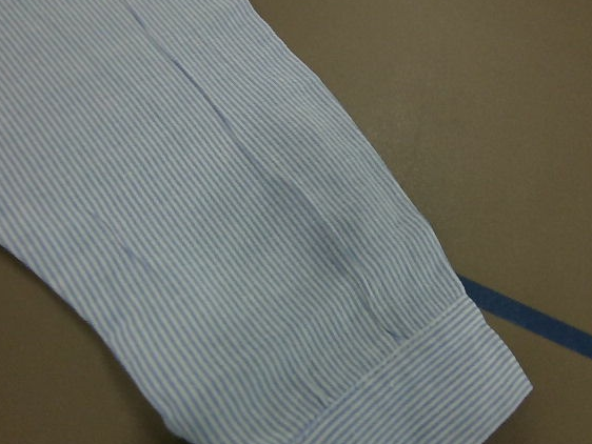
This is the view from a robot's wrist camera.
more distant of pixel (73, 54) / pixel (396, 392): pixel (73, 54)
estimated depth of pixel (382, 134) (millimeters): 222
pixel (66, 325) range from camera (millimeters): 173
